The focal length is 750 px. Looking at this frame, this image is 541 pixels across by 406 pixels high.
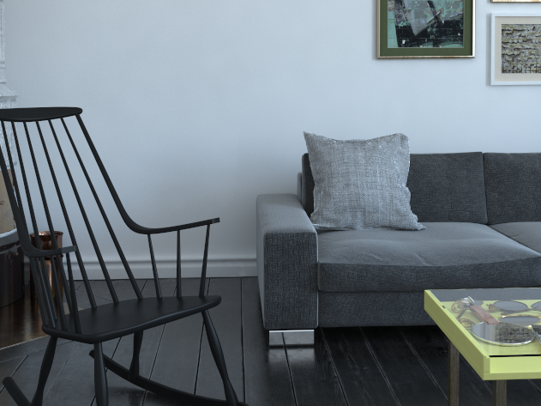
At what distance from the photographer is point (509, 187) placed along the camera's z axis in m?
3.89

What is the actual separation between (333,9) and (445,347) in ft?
6.34

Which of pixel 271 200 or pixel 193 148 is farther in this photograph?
pixel 193 148

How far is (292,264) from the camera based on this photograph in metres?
3.14

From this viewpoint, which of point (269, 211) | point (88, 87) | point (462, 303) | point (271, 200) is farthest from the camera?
point (462, 303)

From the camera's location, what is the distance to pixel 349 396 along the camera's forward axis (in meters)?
2.72

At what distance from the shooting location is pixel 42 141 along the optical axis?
275 centimetres

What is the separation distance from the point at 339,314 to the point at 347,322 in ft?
0.15

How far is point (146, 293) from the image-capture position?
13.2ft

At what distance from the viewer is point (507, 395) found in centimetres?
273

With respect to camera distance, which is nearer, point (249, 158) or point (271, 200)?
point (271, 200)

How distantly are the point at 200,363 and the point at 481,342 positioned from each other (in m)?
8.27

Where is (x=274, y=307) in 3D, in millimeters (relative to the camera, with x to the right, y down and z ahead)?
(18, 423, 3167)

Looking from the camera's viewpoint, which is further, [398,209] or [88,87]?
[88,87]

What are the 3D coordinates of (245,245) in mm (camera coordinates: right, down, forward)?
(-139, 231, 4304)

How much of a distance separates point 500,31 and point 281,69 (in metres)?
1.26

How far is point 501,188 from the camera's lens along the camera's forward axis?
3898 millimetres

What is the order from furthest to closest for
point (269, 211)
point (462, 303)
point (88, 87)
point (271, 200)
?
point (462, 303) > point (88, 87) > point (271, 200) > point (269, 211)

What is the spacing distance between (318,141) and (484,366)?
189cm

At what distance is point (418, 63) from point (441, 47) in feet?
0.50

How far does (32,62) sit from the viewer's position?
408 centimetres

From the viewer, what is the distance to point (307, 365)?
9.89 feet

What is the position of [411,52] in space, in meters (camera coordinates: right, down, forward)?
(0.80, -0.84, 4.16)
